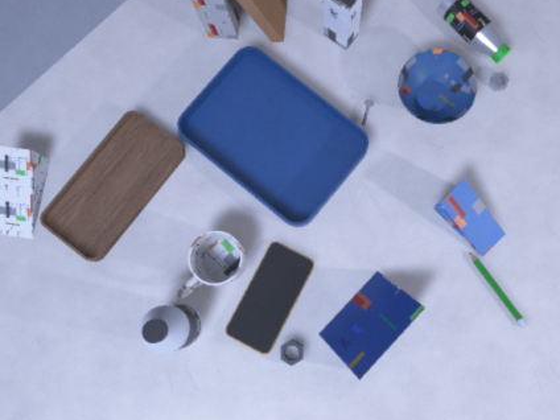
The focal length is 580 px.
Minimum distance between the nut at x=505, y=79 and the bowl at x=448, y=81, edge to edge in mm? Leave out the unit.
41

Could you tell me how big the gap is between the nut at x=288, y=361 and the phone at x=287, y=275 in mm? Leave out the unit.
10

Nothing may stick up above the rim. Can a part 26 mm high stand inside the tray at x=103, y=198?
No

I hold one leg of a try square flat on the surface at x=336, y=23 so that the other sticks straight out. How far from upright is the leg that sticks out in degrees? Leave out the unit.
90

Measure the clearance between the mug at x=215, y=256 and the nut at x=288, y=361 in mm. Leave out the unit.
116

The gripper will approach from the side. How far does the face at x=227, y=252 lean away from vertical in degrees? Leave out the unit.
90

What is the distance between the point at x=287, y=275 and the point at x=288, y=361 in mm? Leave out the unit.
124

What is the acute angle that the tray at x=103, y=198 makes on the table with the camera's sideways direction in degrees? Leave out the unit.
52

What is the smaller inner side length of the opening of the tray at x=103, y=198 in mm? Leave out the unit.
105

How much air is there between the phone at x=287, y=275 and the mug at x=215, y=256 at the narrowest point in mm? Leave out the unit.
15

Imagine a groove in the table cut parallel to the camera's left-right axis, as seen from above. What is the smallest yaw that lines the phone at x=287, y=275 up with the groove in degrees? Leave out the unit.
62

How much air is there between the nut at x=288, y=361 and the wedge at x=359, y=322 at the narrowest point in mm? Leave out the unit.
28

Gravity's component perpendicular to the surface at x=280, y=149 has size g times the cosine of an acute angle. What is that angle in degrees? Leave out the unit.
0

